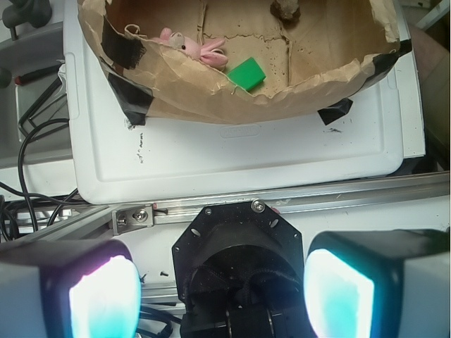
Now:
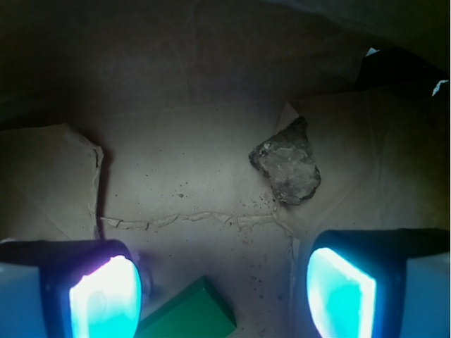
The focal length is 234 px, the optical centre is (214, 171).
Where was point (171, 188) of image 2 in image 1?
[234, 22]
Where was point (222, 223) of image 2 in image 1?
[257, 37]
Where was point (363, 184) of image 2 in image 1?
[320, 23]
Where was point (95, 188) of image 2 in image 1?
[200, 20]
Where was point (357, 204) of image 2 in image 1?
[317, 32]
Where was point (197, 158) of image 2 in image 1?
[246, 10]
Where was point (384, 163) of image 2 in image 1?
[329, 14]
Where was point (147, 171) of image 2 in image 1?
[223, 15]
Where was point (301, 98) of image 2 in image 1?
out of view
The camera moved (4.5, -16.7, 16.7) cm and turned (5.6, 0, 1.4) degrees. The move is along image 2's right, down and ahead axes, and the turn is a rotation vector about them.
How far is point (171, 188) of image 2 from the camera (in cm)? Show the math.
Same point in image 1: (234, 22)
Lens distortion: too large to triangulate
Depth: about 13.1 cm
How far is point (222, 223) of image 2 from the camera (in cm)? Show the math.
Same point in image 1: (257, 37)
Lens distortion: small
With the camera's turn undone = (257, 37) rotated by (-5.6, 0, -1.4) degrees = (252, 65)
Shift in y = 65 - 223 = -158 px
Pixels from centre = 65 - 171 = -106 px
Depth = (focal length * move down - pixels from centre * move ahead) / shift = (234 * (-16.7) - (-106) * 16.7) / (-158) = (-3907.8 - (-1770.2)) / (-158) = -2137.6 / (-158) = 13.5 cm
